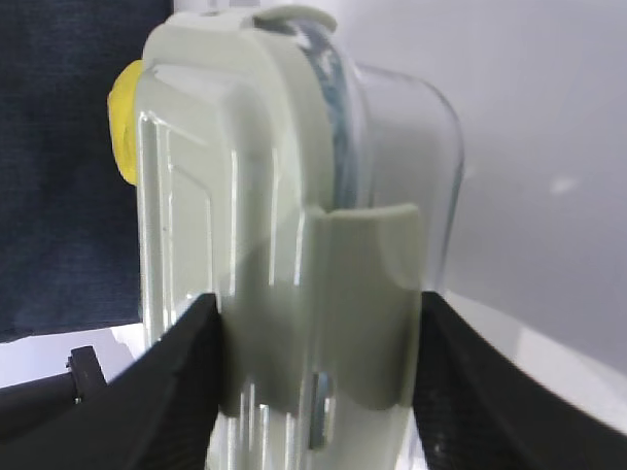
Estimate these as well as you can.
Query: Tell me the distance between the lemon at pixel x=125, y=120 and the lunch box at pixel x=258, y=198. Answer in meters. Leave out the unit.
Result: 0.182
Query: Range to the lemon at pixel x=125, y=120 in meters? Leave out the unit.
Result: 0.251
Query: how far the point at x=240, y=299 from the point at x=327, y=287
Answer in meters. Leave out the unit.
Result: 0.023
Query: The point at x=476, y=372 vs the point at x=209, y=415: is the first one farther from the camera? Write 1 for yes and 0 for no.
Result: 0
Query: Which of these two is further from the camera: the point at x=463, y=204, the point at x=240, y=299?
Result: point at x=463, y=204
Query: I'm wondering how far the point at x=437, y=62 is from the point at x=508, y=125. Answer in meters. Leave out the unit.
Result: 0.028
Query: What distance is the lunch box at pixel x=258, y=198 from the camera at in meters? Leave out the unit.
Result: 0.097
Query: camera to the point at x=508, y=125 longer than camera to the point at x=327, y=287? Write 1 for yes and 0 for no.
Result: 1
